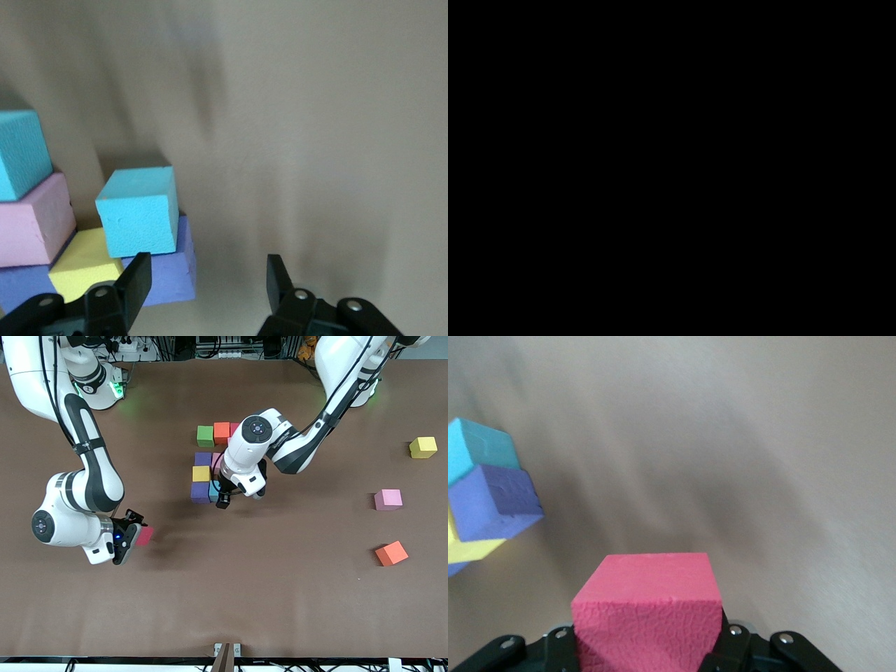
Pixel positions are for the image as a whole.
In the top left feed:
The z-distance from the camera to the pink block @ x=31, y=220 is 219 mm.
When the light blue block @ x=138, y=212 and the spot at pixel x=342, y=241 are compared by distance to the camera, the closer is the light blue block @ x=138, y=212.
distance from the light blue block @ x=138, y=212 to the spot at pixel x=433, y=272 is roughly 399 mm
The distance between the lens and the spot at pixel x=241, y=17 is 228 mm.
The z-distance from the camera to the spot at pixel x=53, y=132 is 250 mm.
Given the spot at pixel x=433, y=272 and the spot at pixel x=2, y=190, the farther one from the lens is the spot at pixel x=433, y=272.
Relative to the camera, the spot at pixel x=99, y=280 sits at a depth of 238 mm.
